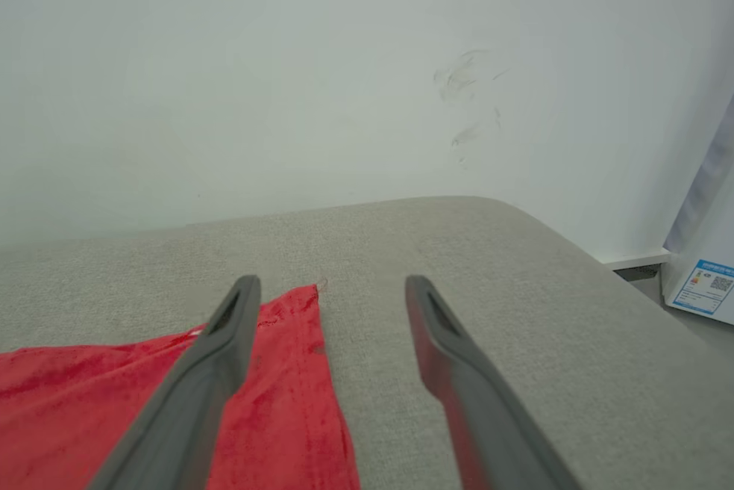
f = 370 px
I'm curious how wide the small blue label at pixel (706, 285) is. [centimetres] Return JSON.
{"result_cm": 7.6}

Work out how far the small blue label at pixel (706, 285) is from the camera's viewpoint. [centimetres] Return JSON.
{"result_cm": 67.0}

